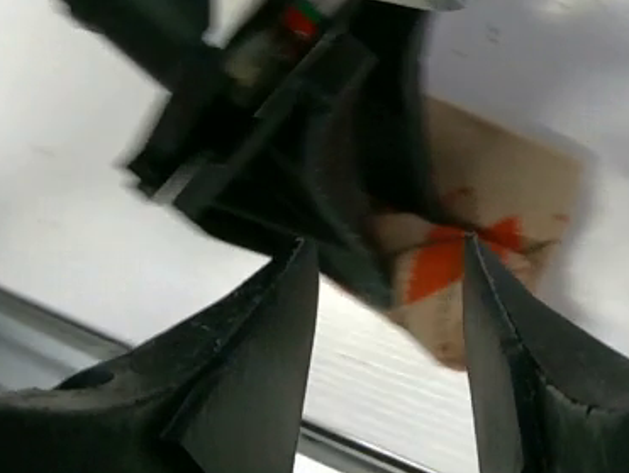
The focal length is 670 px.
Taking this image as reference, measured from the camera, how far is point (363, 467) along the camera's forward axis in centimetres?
29.1

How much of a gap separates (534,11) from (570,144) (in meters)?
0.052

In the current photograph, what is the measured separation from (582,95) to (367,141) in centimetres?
8.2

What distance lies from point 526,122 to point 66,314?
0.259 m

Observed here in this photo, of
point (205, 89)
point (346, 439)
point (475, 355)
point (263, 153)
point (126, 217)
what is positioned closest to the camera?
point (475, 355)

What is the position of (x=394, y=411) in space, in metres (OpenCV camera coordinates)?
(0.034, 0.072, 0.283)

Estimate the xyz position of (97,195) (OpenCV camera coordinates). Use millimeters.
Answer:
(-108, -21, 353)

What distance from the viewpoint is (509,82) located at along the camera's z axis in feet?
0.788

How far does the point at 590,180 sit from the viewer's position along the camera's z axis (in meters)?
0.230

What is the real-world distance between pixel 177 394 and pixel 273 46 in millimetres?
91

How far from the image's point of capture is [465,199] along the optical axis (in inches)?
9.57

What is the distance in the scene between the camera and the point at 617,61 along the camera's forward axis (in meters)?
0.219

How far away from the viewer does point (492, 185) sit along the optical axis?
0.241m

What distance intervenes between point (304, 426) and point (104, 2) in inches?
8.04

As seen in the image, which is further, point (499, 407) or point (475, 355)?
point (475, 355)

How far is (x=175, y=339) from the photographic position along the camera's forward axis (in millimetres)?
95

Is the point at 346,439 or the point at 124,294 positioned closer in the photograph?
the point at 346,439

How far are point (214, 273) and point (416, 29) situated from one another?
17.5cm

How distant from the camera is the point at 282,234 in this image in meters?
0.226

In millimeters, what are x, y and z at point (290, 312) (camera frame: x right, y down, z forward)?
(-4, 13, 118)

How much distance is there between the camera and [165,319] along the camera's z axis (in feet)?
1.115

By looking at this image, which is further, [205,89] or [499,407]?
[205,89]

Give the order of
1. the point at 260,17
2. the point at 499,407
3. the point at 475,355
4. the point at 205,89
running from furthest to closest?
1. the point at 205,89
2. the point at 260,17
3. the point at 475,355
4. the point at 499,407
